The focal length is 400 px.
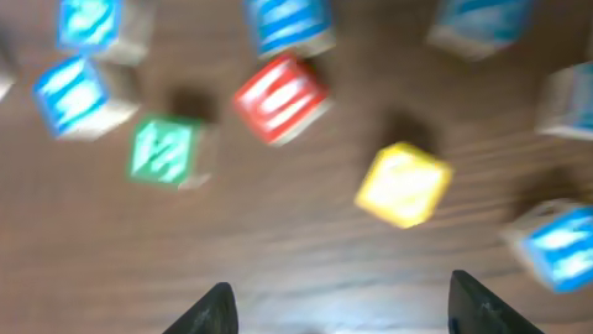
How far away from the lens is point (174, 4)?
233 mm

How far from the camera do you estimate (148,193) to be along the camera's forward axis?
24.0 centimetres

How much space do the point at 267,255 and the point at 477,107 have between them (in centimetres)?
13.9

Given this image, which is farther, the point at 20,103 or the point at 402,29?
the point at 20,103

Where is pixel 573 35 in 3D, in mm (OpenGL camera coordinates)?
(142, 68, -192)

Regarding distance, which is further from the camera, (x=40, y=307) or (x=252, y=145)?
(x=40, y=307)

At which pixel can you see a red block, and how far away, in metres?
(283, 99), 0.192 metres

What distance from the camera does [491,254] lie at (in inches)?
8.00

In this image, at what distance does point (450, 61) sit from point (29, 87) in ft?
0.803

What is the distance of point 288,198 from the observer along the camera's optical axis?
0.734 ft

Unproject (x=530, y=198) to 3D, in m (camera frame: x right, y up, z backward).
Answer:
(0.122, -0.016, -0.199)

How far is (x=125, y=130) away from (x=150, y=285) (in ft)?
0.298

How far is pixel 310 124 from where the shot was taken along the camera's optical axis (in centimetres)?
21.9

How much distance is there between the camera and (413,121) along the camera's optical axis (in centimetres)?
20.9

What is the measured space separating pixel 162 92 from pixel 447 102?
0.159 m

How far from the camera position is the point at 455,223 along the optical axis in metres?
0.206

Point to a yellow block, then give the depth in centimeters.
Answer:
(404, 184), 18.2 centimeters

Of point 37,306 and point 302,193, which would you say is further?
point 37,306

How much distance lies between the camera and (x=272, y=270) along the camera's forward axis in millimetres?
226
